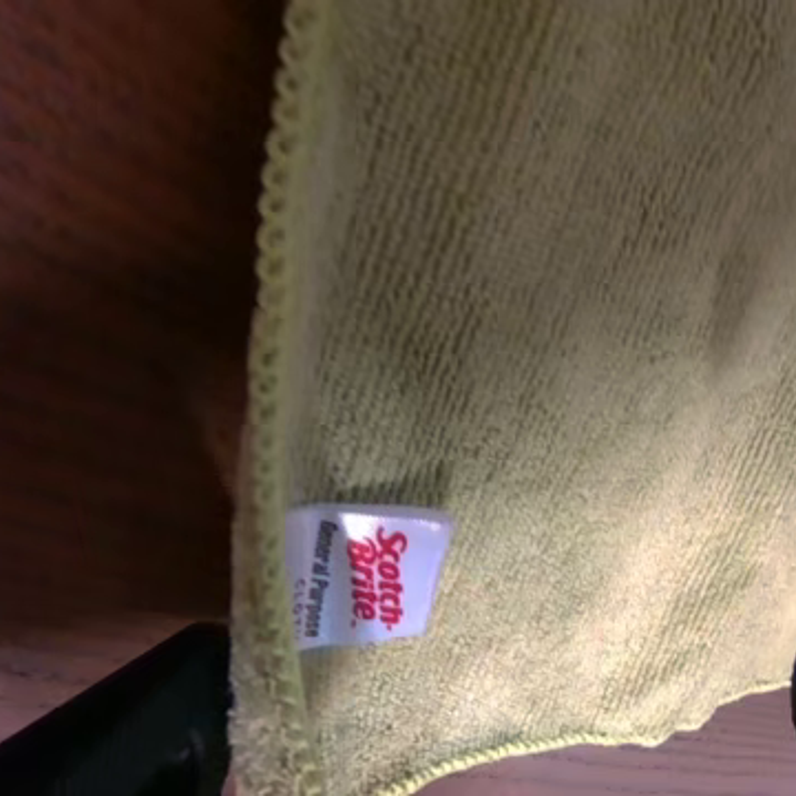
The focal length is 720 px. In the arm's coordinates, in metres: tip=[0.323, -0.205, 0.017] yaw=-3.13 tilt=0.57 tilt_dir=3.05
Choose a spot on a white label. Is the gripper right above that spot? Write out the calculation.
White label: at (368, 551)
Going straight down, the gripper lands at: (435, 574)
Gap right in the picture ~ -0.010 m
Gap up in the picture ~ 0.007 m
Picture right, in the arm's axes = (cos(yaw), sin(yaw)) = (cos(-3.13), sin(-3.13)) = (-1.000, -0.012)
Picture up, in the arm's axes = (-sin(yaw), cos(yaw)) = (0.012, -1.000)
Move = gap right * picture right + gap up * picture up = -0.010 * (-1.000, -0.012) + 0.007 * (0.012, -1.000) = (0.010, -0.007) m
New position = tip + move = (0.323, -0.205) + (0.010, -0.007) = (0.333, -0.212) m
Length of the move = sqrt(0.010**2 + (-0.007)**2) = 0.012 m
Lined up (within 0.02 m)? 0.012 < 0.02, so yes
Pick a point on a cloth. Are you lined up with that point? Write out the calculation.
Cloth: at (721, 268)
Going straight down, the gripper lands at: (435, 574)
Gap right in the picture ~ 0.061 m
Gap up in the picture ~ 0.034 m
Picture right, in the arm's axes = (cos(yaw), sin(yaw)) = (cos(-3.13), sin(-3.13)) = (-1.000, -0.012)
Picture up, in the arm's axes = (-sin(yaw), cos(yaw)) = (0.012, -1.000)
Move = gap right * picture right + gap up * picture up = 0.061 * (-1.000, -0.012) + 0.034 * (0.012, -1.000) = (-0.061, -0.035) m
New position = tip + move = (0.323, -0.205) + (-0.061, -0.035) = (0.262, -0.240) m
Length of the move = sqrt((-0.061)**2 + (-0.035)**2) = 0.070 m
Lined up (within 0.02 m)? 0.070 >= 0.02, so no
